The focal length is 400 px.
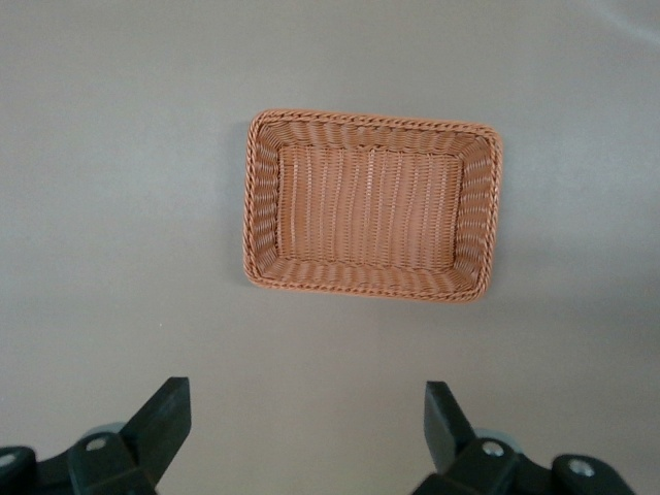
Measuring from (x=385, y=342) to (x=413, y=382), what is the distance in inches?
3.09

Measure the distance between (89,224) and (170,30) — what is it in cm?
31.7

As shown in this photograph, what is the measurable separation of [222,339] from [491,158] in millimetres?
480

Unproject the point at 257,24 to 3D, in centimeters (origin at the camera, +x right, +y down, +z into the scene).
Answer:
(-11.1, -33.2, 57.9)

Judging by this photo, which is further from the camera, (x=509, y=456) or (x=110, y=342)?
(x=110, y=342)

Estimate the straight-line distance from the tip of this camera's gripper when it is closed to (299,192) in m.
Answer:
0.463

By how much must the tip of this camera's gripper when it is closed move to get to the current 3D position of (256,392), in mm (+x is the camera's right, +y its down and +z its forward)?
(-113, 163, 476)

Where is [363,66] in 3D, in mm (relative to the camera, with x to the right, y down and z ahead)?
(44, -272, 583)

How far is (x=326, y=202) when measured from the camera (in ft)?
1.972

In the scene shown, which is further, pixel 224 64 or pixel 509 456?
pixel 224 64

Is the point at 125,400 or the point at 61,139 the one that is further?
the point at 125,400

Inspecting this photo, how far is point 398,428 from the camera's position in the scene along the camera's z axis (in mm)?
642

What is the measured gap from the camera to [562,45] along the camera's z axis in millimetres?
575

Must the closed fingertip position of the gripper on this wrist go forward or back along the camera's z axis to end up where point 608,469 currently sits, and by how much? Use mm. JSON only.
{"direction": "back", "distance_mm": 67}

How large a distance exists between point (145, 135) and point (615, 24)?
705 millimetres

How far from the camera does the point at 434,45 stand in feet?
1.896

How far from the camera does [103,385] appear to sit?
643 millimetres

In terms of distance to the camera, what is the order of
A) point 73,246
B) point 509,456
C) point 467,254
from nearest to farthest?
point 509,456, point 467,254, point 73,246

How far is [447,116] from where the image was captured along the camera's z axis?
1.931 ft

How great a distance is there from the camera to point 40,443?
65.6cm

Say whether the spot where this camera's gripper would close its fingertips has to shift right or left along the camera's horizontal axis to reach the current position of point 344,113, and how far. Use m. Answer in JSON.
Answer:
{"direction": "right", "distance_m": 0.026}

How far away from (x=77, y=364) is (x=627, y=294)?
2.875 feet

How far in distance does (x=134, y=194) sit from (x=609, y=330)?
0.766 m

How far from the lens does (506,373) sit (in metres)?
0.629

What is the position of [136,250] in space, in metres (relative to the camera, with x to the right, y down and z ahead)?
(-0.305, -0.003, 0.618)

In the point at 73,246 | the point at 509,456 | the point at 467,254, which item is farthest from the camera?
the point at 73,246

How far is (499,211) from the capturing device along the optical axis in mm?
604
